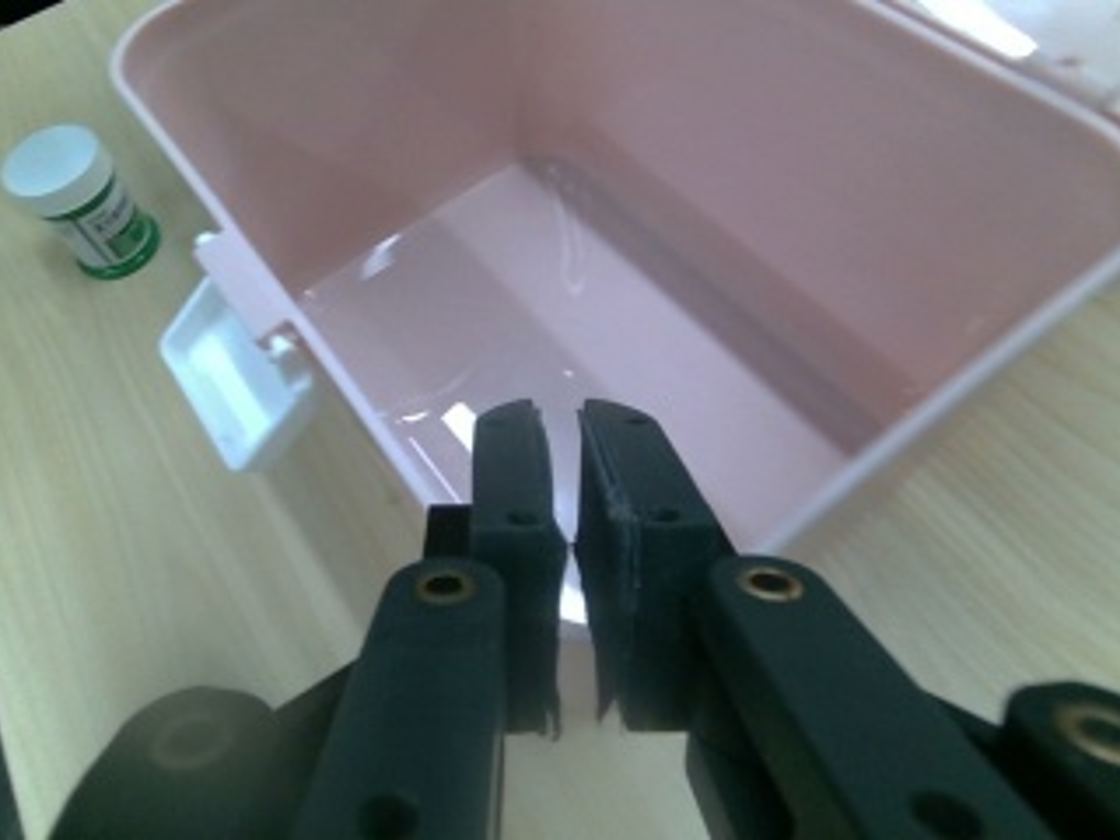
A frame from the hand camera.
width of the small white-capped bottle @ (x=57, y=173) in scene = 3.3 cm
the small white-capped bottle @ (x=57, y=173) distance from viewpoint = 30.0 cm
